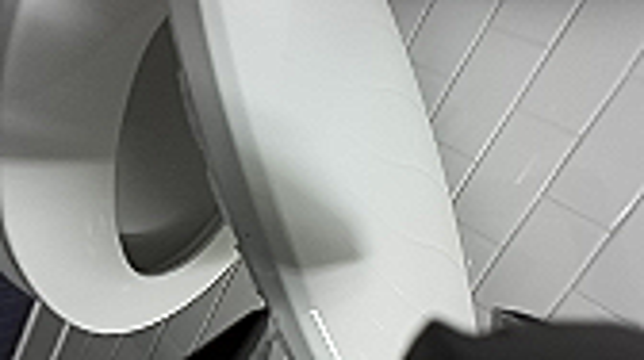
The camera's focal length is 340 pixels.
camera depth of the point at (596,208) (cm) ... 40
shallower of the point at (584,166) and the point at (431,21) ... point at (584,166)
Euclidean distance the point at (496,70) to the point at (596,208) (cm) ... 20
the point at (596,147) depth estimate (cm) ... 39
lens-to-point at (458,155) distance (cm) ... 46
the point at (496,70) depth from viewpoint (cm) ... 43
